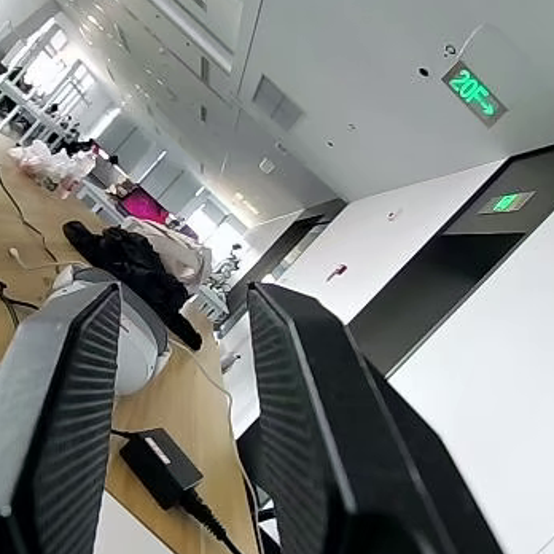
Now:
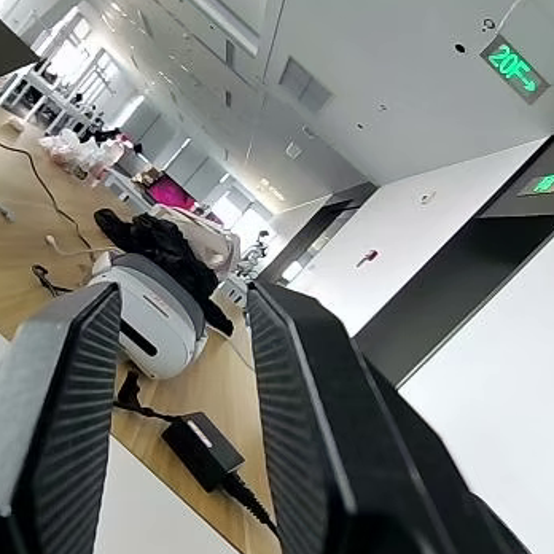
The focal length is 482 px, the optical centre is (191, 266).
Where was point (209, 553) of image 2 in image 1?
out of view
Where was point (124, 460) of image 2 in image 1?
hidden
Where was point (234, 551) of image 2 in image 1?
out of view
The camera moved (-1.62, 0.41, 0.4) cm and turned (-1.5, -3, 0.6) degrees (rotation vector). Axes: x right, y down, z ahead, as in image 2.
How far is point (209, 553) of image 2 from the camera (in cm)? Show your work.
In image 1: out of view, so can't triangulate
Depth: about 39.4 cm
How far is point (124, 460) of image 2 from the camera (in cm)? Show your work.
In image 1: hidden, so can't triangulate
Depth: about 41.9 cm
